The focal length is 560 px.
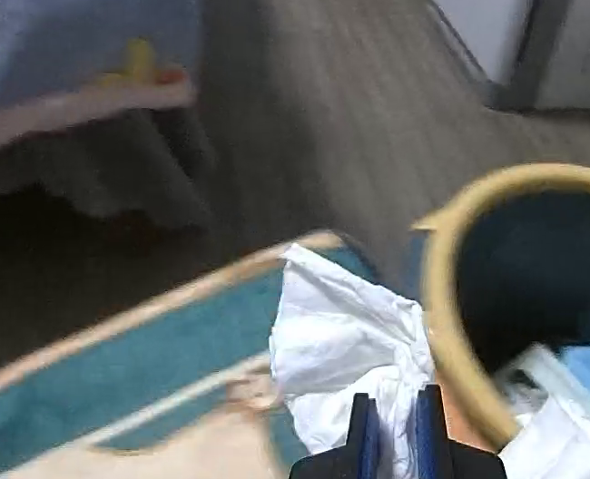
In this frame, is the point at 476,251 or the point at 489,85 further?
the point at 489,85

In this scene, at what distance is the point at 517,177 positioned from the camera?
389 millimetres

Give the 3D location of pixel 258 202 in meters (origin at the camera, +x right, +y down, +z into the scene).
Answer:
(-0.049, -0.049, 0.742)

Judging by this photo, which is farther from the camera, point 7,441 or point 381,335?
point 7,441

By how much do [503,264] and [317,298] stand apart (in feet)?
1.061

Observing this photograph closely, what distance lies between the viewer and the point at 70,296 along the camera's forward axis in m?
0.645

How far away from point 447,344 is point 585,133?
0.735 metres

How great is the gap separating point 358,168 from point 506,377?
0.402 metres

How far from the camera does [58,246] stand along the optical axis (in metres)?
0.694

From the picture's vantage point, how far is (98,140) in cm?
50.7

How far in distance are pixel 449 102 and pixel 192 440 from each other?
763 millimetres

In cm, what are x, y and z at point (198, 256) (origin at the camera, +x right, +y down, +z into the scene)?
(-12.0, 2.0, 68.4)

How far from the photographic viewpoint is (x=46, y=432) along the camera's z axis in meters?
0.299

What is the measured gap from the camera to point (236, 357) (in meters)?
0.330

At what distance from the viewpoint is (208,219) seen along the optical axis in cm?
69.1

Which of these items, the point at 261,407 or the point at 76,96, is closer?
the point at 261,407

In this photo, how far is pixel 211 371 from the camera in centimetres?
32.5

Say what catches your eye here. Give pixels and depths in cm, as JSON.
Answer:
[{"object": "rug", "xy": [38, 399], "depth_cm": 31.0}, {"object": "crumpled white tissue", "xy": [351, 345], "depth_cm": 13.2}]
